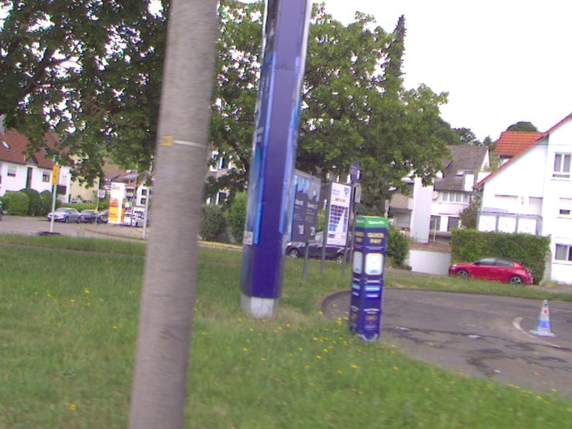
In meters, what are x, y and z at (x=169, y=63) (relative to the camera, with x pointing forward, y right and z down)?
(3.42, -0.61, -0.75)

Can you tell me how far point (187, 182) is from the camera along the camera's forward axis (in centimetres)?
339

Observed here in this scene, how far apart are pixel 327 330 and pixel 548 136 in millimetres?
37829

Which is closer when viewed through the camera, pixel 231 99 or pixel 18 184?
pixel 231 99

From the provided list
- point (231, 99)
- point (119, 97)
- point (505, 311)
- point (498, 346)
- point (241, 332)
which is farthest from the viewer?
point (231, 99)

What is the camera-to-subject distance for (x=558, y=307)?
17552mm

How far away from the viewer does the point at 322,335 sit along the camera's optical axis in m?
7.58

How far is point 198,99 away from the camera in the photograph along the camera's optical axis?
3.41m

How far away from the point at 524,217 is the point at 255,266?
34.3 metres

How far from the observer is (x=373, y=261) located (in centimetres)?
772

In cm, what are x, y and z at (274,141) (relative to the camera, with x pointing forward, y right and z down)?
(881, -15, -93)

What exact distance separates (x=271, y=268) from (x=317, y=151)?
11.7 meters

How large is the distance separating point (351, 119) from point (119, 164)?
11598mm

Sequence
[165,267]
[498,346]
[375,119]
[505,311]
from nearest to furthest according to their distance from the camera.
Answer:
[165,267], [498,346], [505,311], [375,119]

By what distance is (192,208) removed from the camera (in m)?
3.42

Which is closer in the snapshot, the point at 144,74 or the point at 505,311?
the point at 144,74

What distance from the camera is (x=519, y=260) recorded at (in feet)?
115

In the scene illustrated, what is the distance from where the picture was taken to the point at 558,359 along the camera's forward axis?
9.08m

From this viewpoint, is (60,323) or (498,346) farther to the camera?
(498,346)

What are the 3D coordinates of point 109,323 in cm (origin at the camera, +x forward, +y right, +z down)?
(718, -195, 116)

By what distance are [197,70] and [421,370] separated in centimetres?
391

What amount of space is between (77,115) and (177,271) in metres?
10.3

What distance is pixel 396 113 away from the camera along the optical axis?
20.9 meters
